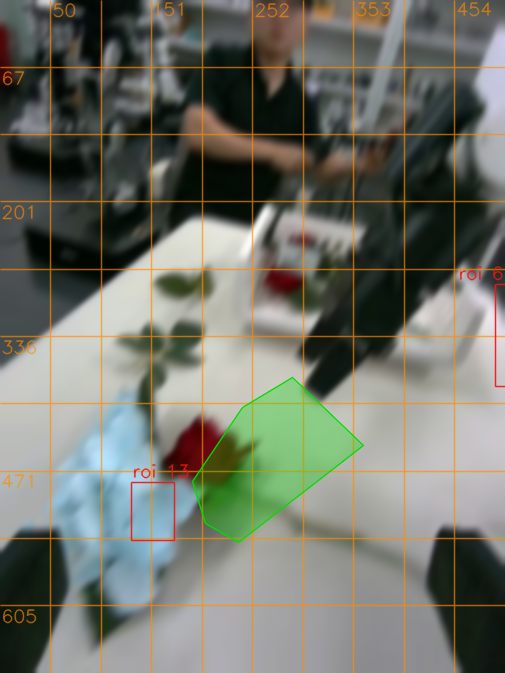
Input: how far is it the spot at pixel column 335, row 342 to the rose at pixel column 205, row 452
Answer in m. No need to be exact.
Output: Just about 0.16 m.
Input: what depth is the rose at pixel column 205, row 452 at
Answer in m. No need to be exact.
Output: Approximately 0.38 m.
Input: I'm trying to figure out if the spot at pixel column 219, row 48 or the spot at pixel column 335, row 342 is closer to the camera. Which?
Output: The spot at pixel column 335, row 342 is the nearer one.
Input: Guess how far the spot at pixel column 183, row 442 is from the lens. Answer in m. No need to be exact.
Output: The spot at pixel column 183, row 442 sits about 0.39 m away.
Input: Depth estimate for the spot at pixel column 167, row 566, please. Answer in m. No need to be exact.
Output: 0.36 m, roughly.
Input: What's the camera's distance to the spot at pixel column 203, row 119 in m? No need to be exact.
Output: Around 1.15 m.
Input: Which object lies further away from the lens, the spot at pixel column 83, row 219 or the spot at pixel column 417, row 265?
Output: That would be the spot at pixel column 83, row 219.
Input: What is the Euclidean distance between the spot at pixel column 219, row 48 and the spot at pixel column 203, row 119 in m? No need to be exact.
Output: It comes to 0.23 m.
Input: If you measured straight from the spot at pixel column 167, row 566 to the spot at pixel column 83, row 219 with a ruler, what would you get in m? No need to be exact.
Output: About 2.29 m, straight-line.
